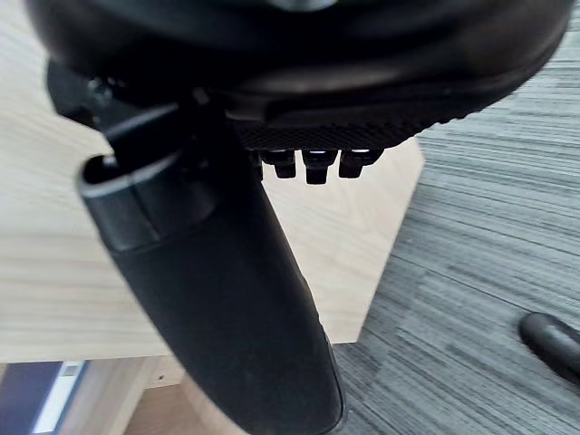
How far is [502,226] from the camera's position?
1.777 ft

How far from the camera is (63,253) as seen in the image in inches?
8.16

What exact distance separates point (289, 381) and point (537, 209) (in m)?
0.642

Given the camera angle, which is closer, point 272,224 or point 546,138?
point 272,224

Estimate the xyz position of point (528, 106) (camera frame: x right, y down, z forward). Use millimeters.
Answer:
(489, -237, 572)

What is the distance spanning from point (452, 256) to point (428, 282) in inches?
2.94

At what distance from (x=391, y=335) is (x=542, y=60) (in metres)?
0.636

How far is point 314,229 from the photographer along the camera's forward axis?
421mm

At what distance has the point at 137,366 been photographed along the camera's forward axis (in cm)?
33.1

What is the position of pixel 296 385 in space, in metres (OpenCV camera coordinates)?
(0.000, 0.044, 0.072)

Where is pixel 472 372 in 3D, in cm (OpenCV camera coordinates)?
(32.4, 28.2, 50.0)

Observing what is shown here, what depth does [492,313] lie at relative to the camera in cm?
51.0

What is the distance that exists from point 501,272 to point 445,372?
0.218 metres

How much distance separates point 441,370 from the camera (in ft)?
1.731

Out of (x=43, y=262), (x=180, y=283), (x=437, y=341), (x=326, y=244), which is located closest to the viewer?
(x=180, y=283)

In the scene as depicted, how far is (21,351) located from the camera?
0.671 ft

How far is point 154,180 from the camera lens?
0.047m

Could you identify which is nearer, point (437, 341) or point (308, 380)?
point (308, 380)

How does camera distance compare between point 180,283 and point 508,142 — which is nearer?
point 180,283

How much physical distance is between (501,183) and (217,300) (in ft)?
2.223

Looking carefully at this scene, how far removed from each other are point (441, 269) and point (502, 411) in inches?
10.11

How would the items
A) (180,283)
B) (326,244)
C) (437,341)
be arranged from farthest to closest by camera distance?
(437,341) > (326,244) > (180,283)

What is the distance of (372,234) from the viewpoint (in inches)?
22.31
